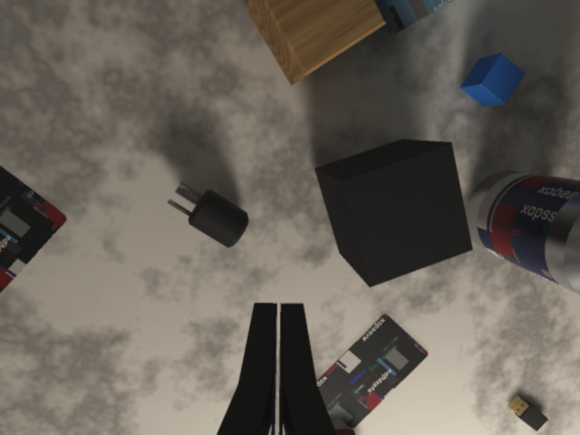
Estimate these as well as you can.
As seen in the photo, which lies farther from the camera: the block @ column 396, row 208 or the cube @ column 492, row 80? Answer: I think the cube.
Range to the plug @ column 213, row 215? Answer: Looks like 22.5 cm.
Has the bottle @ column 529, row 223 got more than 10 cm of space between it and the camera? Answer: Yes
